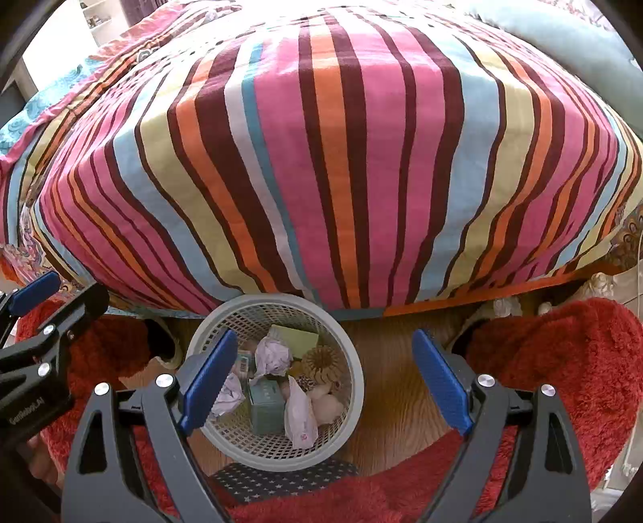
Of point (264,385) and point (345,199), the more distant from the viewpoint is point (264,385).
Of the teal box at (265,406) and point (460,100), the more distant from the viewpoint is the teal box at (265,406).
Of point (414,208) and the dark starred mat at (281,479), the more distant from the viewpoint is the dark starred mat at (281,479).
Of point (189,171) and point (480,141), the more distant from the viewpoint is point (189,171).
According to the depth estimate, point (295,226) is 21.2 cm from the camera.
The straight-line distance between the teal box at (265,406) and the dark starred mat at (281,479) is 10.9 cm.
